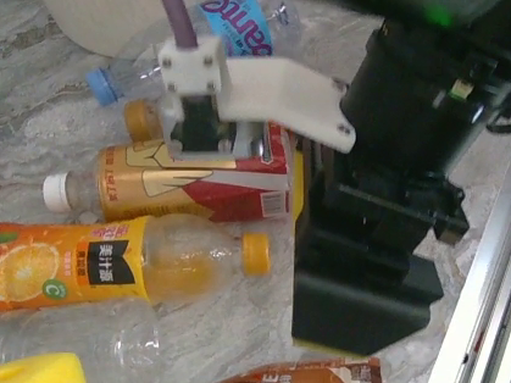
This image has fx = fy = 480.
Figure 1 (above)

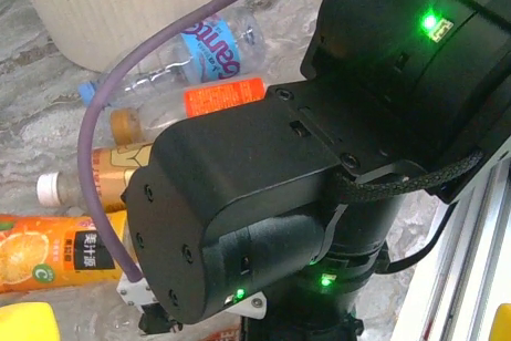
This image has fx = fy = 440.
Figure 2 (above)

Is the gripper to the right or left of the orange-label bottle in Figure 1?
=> Right.
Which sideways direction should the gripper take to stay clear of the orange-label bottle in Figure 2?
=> Right.
